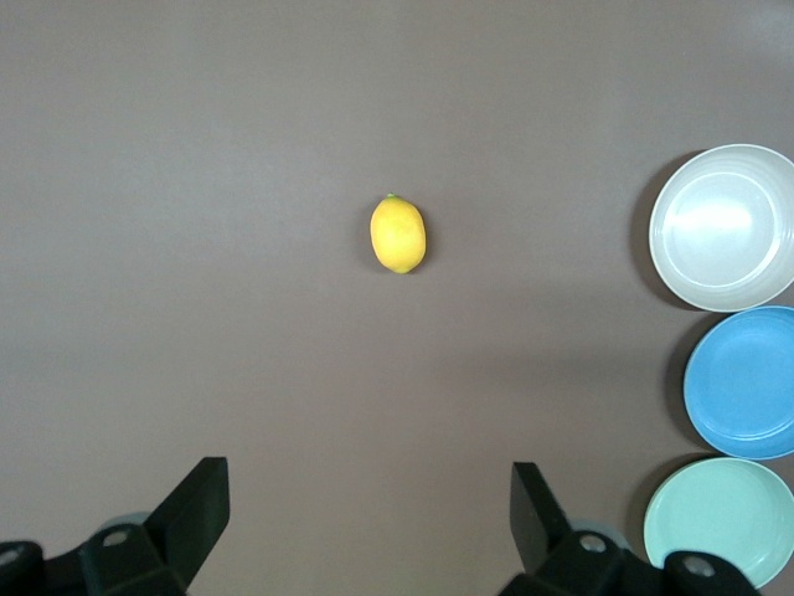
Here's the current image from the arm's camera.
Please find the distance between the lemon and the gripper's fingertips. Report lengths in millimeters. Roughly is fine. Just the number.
401

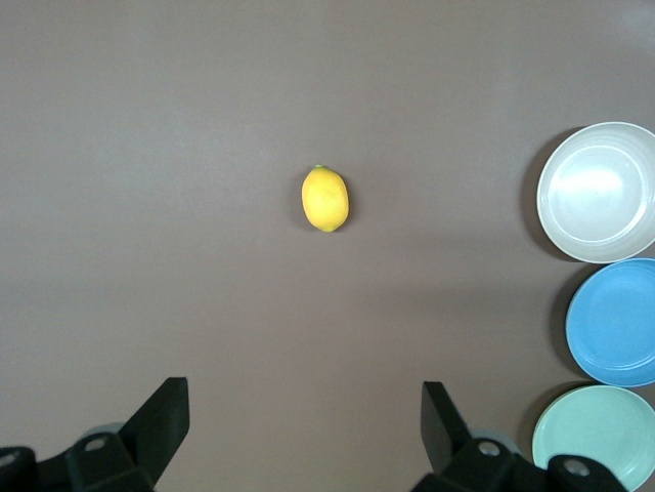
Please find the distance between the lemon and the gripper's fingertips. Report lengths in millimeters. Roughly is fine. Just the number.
389

